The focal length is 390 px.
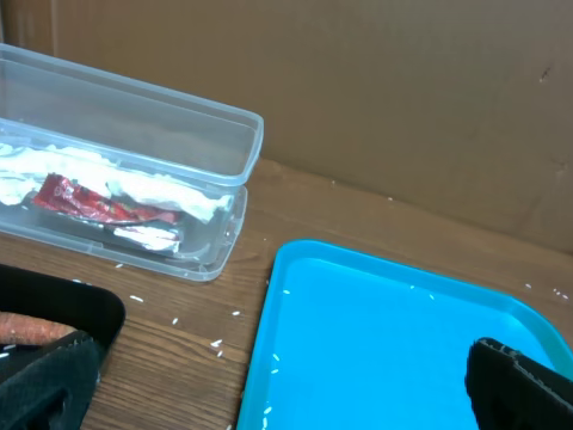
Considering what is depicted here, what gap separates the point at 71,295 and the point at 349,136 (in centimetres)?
44.3

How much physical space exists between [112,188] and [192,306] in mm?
131

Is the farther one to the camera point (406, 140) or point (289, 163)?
point (289, 163)

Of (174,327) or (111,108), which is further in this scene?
(111,108)

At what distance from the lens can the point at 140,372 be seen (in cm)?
25.9

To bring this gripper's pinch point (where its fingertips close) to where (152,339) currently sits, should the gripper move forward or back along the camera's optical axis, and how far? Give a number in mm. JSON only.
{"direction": "forward", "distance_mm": 188}

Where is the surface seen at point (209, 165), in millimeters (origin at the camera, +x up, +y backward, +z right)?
(61, -479, -95)

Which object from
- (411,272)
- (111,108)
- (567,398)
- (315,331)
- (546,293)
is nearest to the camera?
(567,398)

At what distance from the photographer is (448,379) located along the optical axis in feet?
1.070

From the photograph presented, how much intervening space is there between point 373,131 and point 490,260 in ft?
0.802

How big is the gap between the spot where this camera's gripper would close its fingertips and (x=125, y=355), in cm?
21.3

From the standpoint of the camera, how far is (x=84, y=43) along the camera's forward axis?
56.7cm

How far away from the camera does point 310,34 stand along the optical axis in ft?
1.712

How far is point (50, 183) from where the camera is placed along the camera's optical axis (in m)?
0.330

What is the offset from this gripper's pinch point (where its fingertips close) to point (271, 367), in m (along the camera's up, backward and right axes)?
(-0.079, -0.193, -0.010)

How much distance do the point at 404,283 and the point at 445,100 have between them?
0.278 metres

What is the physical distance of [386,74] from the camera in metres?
0.535

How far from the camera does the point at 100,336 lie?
0.250m

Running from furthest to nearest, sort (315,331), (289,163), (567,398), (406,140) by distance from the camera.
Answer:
(289,163) → (406,140) → (315,331) → (567,398)

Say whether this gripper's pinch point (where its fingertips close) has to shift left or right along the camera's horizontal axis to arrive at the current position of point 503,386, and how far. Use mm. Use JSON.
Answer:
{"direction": "right", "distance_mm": 47}

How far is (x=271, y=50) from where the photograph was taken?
21.21 inches

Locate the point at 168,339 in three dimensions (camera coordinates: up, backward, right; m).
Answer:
(-0.093, -0.287, -0.088)

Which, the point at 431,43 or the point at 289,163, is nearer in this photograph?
the point at 431,43

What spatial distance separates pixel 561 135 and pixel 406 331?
39.7 centimetres

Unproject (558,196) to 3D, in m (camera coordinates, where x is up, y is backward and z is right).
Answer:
(0.028, -0.588, 0.413)

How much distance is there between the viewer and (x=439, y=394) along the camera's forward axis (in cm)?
30.9

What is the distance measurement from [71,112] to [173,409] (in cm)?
37.9
